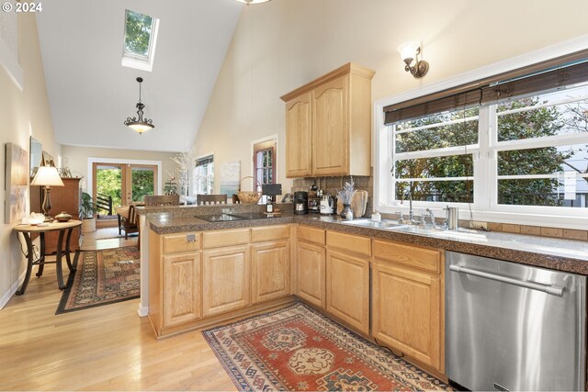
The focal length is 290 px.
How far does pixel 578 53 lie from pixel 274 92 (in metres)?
3.72

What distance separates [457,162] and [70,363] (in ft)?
10.8

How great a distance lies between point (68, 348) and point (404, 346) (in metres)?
2.46

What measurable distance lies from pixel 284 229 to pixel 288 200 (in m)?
1.22

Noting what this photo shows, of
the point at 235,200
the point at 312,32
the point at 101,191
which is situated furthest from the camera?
the point at 101,191

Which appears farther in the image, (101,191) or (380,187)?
(101,191)

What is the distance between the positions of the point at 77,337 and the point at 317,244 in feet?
6.95

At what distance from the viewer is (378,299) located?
7.09ft

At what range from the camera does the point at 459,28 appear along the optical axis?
2297 millimetres

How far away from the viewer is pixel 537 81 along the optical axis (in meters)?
1.89

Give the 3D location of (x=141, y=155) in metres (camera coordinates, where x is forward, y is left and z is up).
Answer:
(9.27, 4.86, 1.29)

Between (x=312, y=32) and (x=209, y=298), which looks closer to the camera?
(x=209, y=298)

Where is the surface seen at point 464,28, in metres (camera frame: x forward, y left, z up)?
(2.27, -1.33, 1.30)

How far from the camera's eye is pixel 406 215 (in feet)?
8.90

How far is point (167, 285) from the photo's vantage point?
2.29 m

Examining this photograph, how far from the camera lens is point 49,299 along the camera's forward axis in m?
3.11

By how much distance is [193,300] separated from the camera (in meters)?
2.42

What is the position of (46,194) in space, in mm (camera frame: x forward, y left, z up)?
(3947, 3351, 25)

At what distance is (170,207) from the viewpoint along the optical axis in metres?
2.92

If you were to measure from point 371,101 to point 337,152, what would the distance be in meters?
0.64

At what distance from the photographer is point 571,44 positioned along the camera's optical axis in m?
1.75

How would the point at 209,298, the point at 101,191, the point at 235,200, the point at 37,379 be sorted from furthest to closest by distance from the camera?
the point at 101,191 > the point at 235,200 > the point at 209,298 > the point at 37,379

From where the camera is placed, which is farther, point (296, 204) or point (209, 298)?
point (296, 204)
